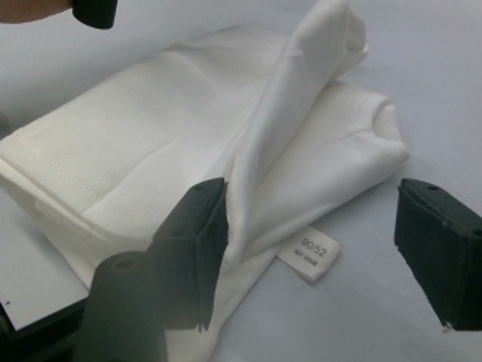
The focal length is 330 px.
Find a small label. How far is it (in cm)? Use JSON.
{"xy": [309, 252], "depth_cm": 15.1}
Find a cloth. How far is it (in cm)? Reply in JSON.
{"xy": [295, 91], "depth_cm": 15.3}
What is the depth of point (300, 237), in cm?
15.7
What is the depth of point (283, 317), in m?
0.14
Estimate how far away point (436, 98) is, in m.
0.21
